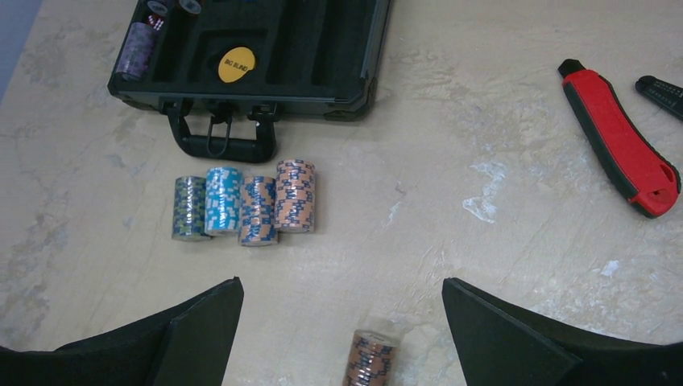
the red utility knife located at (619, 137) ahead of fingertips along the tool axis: 16.3 centimeters
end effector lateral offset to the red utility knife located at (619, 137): 23.4 centimeters to the right
